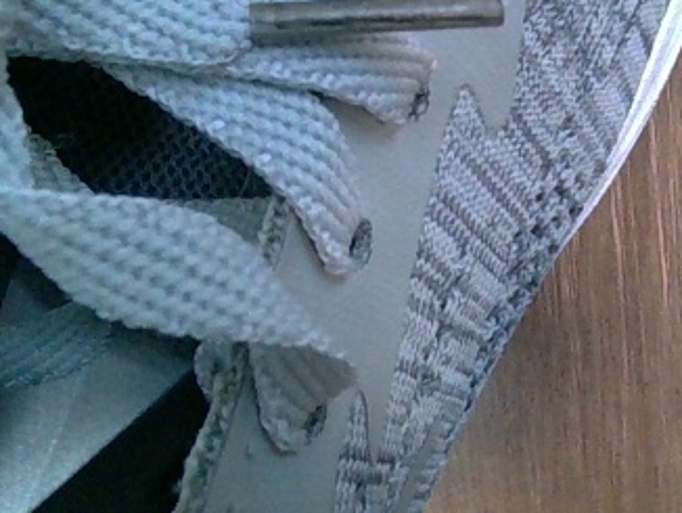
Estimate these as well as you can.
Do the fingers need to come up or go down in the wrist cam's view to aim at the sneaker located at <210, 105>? up
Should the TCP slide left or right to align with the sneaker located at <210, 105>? left
